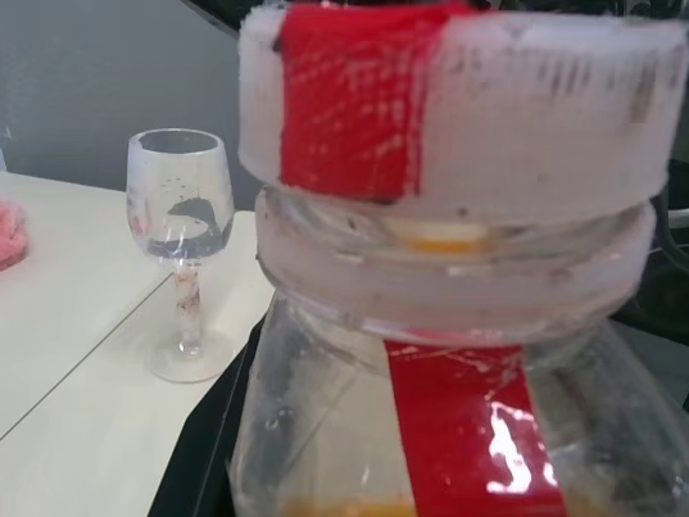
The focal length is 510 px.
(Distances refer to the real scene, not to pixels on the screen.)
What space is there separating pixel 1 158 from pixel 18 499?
0.681 meters

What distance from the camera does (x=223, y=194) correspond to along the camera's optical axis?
13.59 inches

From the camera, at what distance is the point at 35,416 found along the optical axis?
0.337 meters

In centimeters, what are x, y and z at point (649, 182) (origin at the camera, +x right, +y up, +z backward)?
(4.4, 1.1, -7.1)

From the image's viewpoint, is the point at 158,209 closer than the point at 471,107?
No

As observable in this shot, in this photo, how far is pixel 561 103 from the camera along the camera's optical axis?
6.1 centimetres

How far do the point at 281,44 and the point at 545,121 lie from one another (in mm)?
35

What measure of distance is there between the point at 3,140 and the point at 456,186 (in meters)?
0.912

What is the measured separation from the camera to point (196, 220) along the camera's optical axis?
1.096 ft

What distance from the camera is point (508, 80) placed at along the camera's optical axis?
6.0 centimetres

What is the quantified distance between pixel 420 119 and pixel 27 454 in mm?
346

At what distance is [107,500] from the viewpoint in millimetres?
286

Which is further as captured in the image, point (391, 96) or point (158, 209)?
point (158, 209)

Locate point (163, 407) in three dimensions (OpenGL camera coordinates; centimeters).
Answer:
(-12.3, -10.2, -34.9)

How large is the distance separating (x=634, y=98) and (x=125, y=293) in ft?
1.562

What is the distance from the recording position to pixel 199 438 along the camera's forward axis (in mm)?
67

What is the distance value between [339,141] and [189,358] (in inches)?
14.17

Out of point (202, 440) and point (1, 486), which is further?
point (1, 486)

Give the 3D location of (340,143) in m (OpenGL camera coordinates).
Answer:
(0.000, 0.015, -0.067)

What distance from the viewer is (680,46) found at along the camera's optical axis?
63mm

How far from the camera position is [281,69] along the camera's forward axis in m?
0.067
